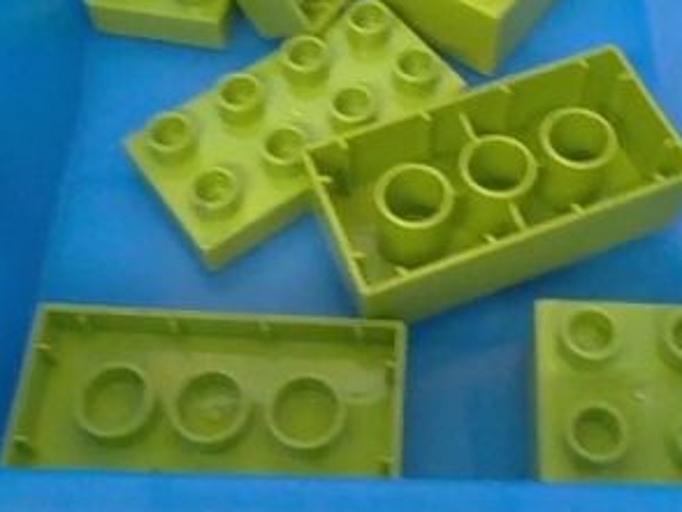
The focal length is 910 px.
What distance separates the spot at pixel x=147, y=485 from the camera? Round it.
10 cm
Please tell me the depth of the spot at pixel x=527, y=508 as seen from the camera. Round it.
10 cm
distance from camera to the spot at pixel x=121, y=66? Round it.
20 cm
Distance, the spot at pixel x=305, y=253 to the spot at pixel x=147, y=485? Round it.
8 cm
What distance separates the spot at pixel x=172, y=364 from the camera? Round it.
15 cm
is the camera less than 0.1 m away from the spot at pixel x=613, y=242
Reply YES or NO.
NO
